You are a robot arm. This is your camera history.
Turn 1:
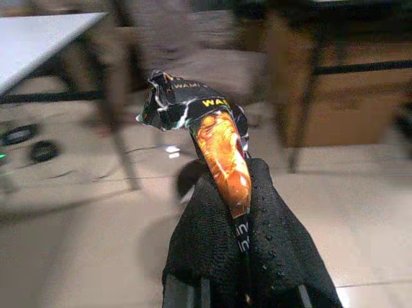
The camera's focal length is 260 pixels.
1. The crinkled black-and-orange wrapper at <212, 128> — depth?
around 3.4 inches
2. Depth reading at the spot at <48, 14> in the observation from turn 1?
around 42.4 inches
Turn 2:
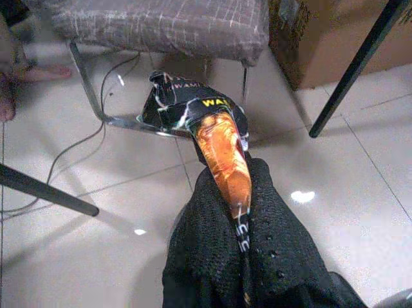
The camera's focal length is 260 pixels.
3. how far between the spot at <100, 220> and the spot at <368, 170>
around 32.0 inches
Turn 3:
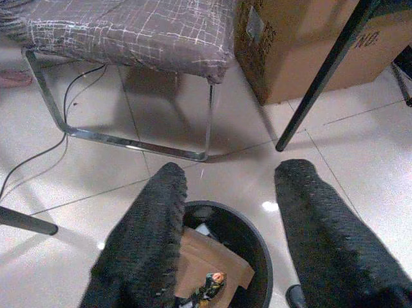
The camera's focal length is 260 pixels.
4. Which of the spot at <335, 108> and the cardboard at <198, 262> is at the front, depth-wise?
the cardboard at <198, 262>
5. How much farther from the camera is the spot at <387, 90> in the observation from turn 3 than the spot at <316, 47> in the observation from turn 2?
10.6 inches
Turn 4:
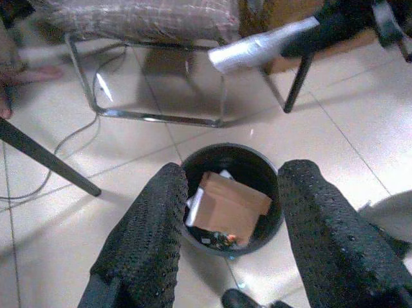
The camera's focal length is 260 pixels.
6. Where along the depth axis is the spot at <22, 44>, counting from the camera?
around 42.0 inches
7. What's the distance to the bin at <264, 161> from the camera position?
around 23.8 inches
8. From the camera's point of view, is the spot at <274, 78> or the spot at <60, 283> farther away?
the spot at <274, 78>
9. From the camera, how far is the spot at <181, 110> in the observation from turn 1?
around 4.0 inches
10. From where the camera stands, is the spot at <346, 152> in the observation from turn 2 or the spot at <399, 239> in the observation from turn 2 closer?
the spot at <399, 239> in the observation from turn 2
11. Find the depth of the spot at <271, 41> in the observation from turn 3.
around 30.0 inches
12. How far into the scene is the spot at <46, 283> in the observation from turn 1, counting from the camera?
around 35.4 inches
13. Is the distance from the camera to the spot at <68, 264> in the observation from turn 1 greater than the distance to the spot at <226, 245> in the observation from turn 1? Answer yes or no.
yes
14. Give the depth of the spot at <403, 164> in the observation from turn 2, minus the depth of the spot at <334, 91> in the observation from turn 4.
-7.3 inches
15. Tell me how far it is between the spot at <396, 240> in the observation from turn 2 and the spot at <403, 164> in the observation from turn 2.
around 9.4 inches
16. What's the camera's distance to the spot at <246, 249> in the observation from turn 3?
around 21.7 inches
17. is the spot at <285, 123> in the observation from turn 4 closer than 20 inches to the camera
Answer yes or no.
no
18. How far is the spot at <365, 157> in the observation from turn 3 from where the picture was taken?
around 34.3 inches
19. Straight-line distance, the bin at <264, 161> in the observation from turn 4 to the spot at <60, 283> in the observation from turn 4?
around 25.5 inches
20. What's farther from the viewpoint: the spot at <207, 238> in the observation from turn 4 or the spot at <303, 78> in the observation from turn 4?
the spot at <303, 78> in the observation from turn 4
